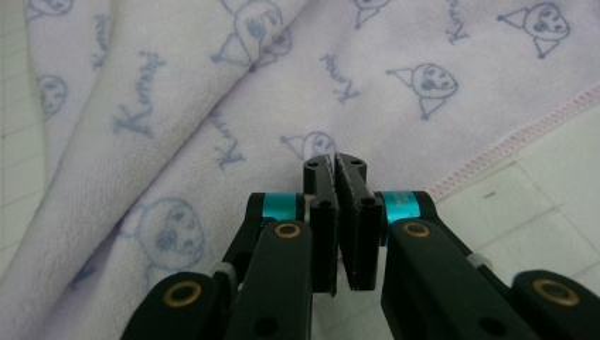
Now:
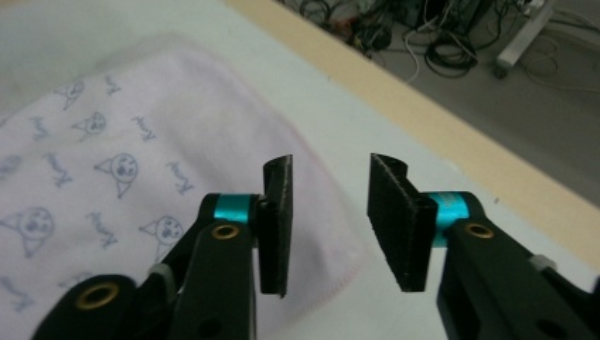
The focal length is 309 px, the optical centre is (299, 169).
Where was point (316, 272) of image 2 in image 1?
out of view
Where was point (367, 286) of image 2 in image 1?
out of view
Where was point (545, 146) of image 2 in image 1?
out of view
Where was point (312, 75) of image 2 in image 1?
out of view
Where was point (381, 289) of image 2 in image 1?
out of view
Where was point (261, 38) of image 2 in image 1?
out of view
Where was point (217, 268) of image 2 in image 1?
on the gripper
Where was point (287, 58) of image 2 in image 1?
out of view
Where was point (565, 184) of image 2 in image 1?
out of view
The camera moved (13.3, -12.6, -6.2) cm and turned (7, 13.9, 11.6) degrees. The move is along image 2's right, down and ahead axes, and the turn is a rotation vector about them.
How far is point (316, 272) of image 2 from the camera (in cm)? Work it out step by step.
In image 1: out of view, so can't triangulate
Estimated depth ≈ 22.4 cm
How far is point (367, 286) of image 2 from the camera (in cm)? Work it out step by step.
In image 1: out of view, so can't triangulate
Estimated depth ≈ 22.0 cm
